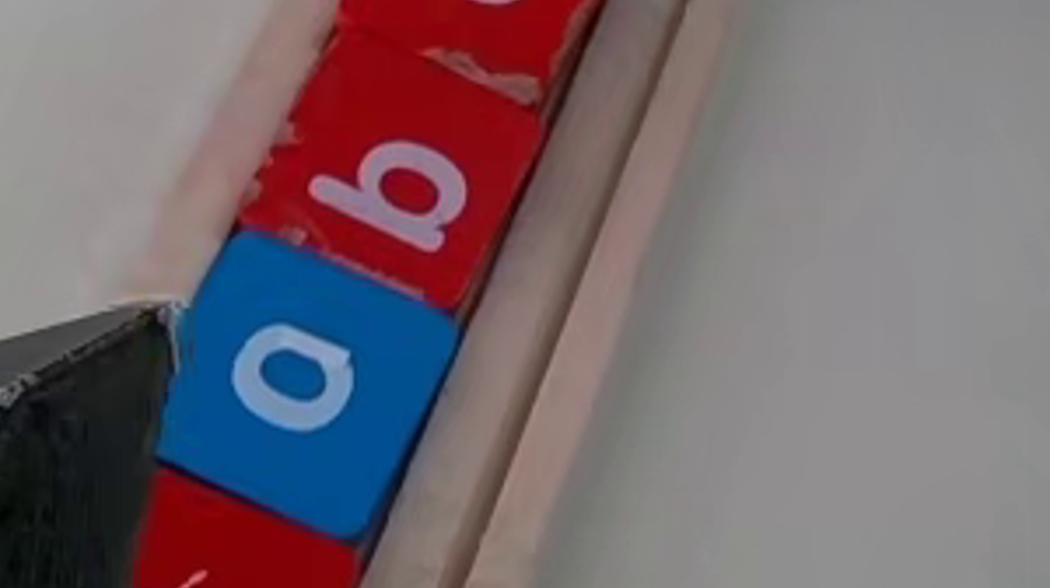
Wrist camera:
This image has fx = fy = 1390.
the red letter block near (397, 166) width estimate: 0.032 meters.
